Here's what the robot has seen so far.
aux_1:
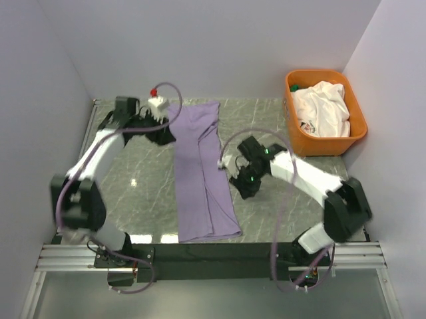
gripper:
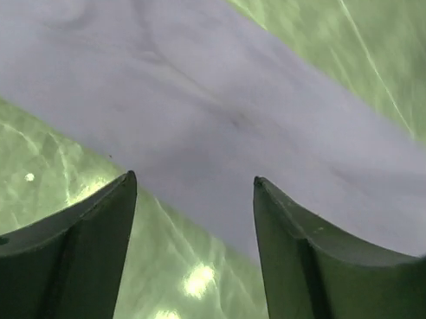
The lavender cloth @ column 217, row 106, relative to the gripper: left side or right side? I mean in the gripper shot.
right
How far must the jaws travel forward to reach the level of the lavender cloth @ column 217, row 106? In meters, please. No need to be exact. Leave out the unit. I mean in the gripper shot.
0.17
